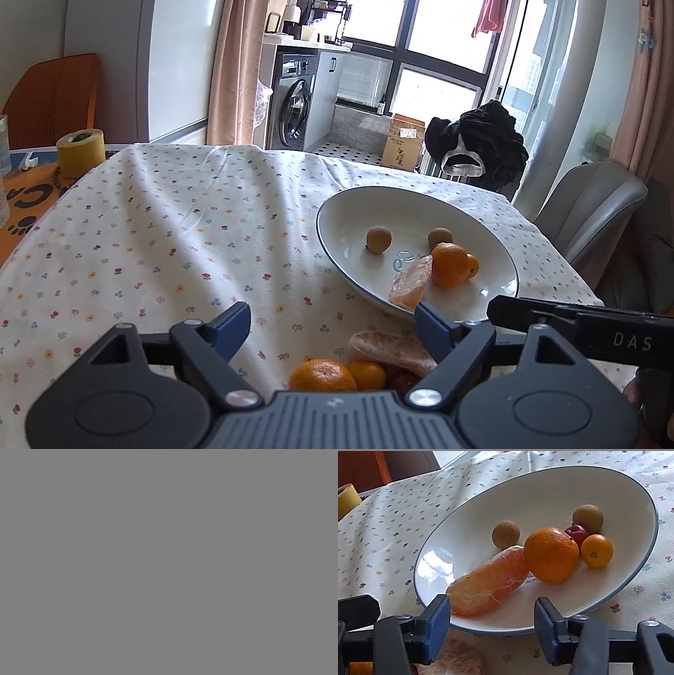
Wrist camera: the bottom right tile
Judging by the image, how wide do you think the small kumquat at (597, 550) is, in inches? 1.0
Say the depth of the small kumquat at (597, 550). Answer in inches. 8.9
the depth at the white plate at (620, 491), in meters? 0.268
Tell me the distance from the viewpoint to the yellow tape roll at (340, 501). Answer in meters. 0.580
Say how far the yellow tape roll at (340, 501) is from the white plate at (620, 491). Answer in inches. 20.2
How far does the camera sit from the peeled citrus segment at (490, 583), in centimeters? 23.4
